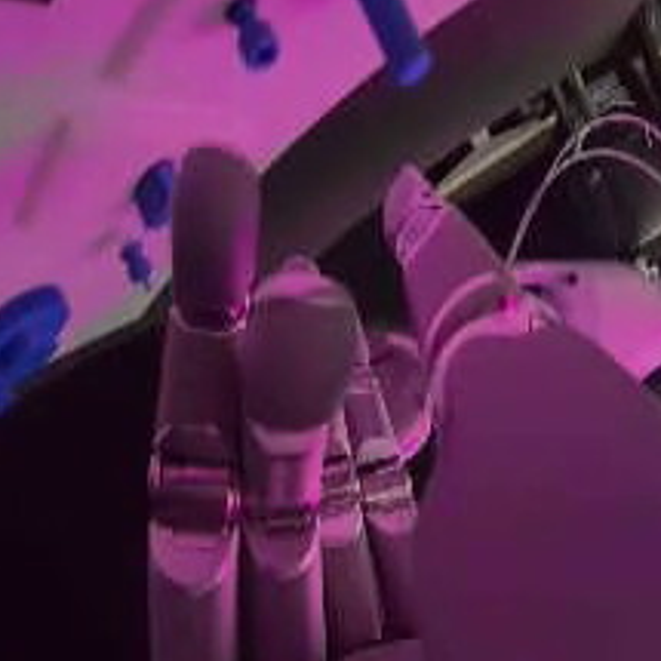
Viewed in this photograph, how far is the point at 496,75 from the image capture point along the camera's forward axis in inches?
14.88

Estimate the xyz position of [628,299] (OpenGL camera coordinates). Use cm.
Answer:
(29.3, 3.2, -33.6)

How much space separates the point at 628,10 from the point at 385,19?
417 millimetres

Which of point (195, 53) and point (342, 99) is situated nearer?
point (195, 53)

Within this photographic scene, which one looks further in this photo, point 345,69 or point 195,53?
point 345,69

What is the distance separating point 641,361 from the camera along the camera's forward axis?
0.334 meters

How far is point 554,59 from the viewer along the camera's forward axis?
41.1 centimetres

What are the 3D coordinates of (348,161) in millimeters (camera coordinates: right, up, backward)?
(14, 133, -399)

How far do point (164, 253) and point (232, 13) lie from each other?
0.190 meters

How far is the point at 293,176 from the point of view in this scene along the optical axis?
13.65 inches

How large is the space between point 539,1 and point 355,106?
15.3cm

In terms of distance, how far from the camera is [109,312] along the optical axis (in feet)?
1.023

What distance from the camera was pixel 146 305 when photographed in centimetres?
37.3

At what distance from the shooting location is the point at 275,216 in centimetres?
41.7

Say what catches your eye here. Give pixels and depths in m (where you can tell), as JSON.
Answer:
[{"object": "disc", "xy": [16, 342]}, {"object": "blue cylinder", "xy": [379, 7], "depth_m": 0.133}]

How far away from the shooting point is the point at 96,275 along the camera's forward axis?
0.797ft

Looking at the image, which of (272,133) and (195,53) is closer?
(195,53)

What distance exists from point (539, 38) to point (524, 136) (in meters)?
1.256
